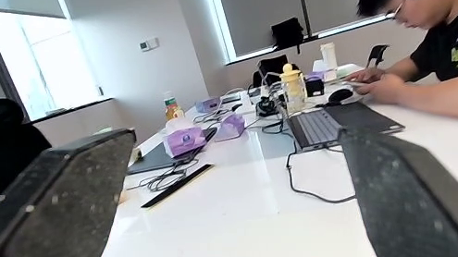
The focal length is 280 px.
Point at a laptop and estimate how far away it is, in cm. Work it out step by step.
Position in the image: (314, 128)
Opposite edges: (290, 130), (394, 121)
Size in pixels = sqrt((394 - 290)^2 + (130 - 121)^2) = 104 px
Actual size ≈ 27.3 cm
Distance = focal length * actual size / size in pixels = 280 * 27.3 / 104 = 73.5 cm
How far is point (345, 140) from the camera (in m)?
0.098
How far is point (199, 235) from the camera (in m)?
0.467
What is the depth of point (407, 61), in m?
1.046
